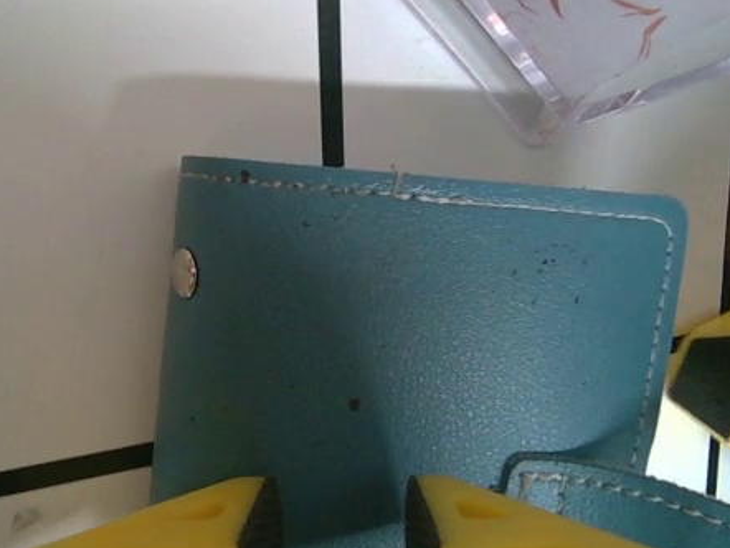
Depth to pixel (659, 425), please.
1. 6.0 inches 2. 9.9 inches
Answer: 1.
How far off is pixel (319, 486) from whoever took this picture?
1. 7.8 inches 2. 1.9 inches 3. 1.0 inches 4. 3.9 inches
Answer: 4.
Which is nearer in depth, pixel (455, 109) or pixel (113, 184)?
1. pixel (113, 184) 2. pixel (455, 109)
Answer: 1.
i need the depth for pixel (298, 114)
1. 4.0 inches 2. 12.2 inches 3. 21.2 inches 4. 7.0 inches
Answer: 1.
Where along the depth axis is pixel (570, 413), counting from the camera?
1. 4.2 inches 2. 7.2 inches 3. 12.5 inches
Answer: 1.
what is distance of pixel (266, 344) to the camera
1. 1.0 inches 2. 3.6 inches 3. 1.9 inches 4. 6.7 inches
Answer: 2.
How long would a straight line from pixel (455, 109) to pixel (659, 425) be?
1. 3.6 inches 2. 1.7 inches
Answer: 1.
